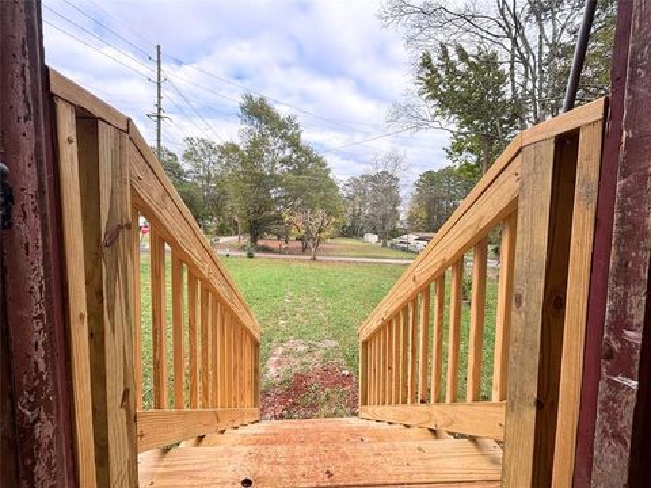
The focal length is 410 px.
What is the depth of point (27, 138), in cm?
121.9
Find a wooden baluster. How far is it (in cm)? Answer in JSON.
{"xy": [137, 305], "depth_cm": 136.7}
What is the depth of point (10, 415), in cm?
122.2
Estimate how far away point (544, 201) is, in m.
1.280
